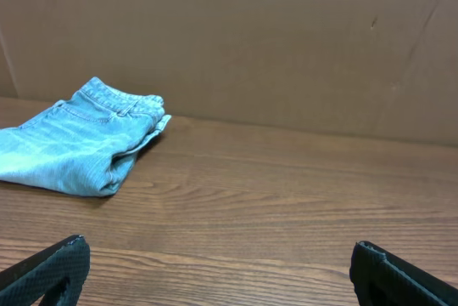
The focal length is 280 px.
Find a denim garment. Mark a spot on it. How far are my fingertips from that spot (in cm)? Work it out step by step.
Where the fingertips would meet: at (219, 251), depth ≈ 9.5 cm
Denim garment: at (67, 153), depth ≈ 37.7 cm
Forward = object depth - fingertip depth = 37.7 - 9.5 = 28.2 cm
Right of the fingertips ≈ -21.2 cm
Down from the fingertips ≈ -3.4 cm
Total distance = sqrt(forward^2 + right^2 + down^2) = sqrt(28.2^2 + (-21.2)^2 + (-3.4)^2) = 35.4 cm
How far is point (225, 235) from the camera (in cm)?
33.1
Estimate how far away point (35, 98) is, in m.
0.611
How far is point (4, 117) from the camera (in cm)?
52.0
